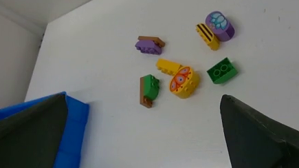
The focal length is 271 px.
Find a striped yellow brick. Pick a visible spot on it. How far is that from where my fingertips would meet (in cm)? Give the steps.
Where the fingertips would meet: at (142, 101), depth ≈ 14.9 cm
Striped yellow brick: at (206, 36), depth ≈ 54.7 cm
Ahead = object depth − fingertip depth = 54.7 − 14.9 = 39.8 cm
Right of the fingertips ≈ 11.4 cm
Down from the fingertips ≈ -8.1 cm
Distance = √(ahead² + right² + down²) = √(39.8² + 11.4² + (-8.1)²) = 42.2 cm
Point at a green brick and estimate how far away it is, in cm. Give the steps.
Pixel: (223, 71)
Edge pixels: (212, 79), (233, 64)
Span in the image = √((233 − 212)² + (79 − 64)²) = 26 px
Real span ≈ 4.9 cm
Distance = focal length × real span / span in the image = 271 × 4.9 / 26 = 51.1 cm
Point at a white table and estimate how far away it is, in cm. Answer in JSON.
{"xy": [284, 7], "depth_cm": 50.7}
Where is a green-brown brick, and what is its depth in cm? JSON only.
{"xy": [148, 89], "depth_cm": 57.5}
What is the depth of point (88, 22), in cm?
90.3
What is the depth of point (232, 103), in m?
0.129
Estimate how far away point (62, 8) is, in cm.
101.6
